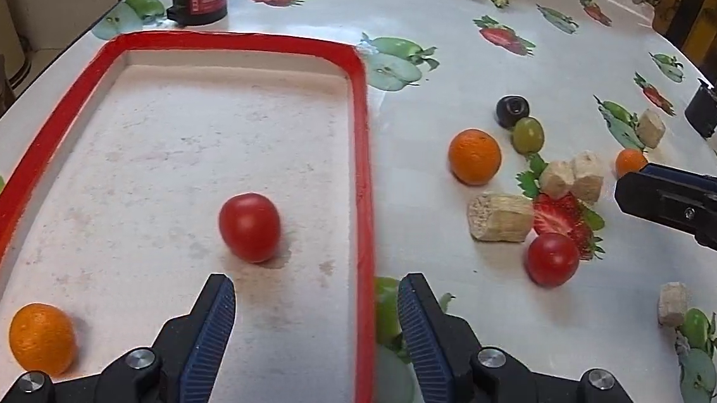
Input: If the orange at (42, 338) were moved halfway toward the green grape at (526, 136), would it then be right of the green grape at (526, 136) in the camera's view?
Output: No
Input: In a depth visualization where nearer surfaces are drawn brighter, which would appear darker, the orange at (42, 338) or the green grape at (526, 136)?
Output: The green grape
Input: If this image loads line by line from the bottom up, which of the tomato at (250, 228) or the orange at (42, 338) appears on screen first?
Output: The orange
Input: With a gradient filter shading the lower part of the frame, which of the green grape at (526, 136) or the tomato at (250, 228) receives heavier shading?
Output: The tomato
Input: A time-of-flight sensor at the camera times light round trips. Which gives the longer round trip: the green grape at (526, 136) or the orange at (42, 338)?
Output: The green grape
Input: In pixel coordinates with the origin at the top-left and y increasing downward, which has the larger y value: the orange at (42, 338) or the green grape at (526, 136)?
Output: The orange
